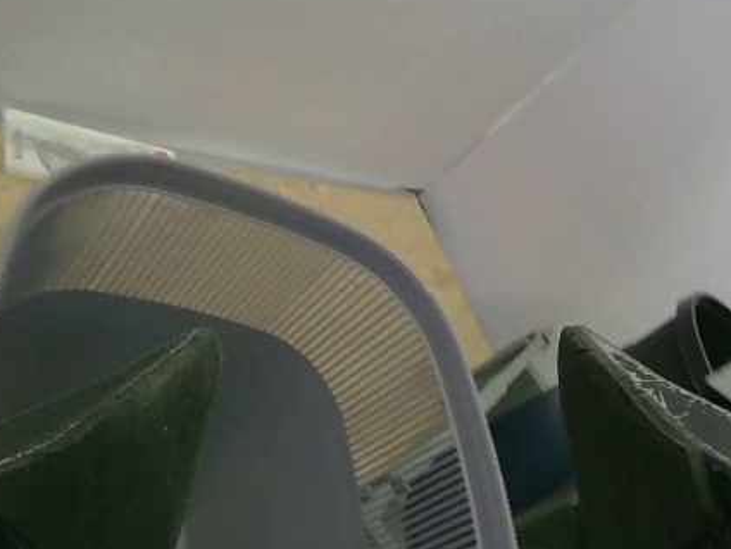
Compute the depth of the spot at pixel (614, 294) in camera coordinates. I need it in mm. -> That's 891 mm.
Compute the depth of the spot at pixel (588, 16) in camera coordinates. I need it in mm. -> The spot at pixel (588, 16) sits about 876 mm away.
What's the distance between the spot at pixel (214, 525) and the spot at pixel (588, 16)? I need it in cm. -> Roughly 76.9 cm.
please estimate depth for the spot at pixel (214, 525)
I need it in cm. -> That's 52.4 cm.
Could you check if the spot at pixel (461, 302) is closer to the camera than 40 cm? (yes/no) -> no
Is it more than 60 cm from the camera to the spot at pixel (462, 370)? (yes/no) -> no
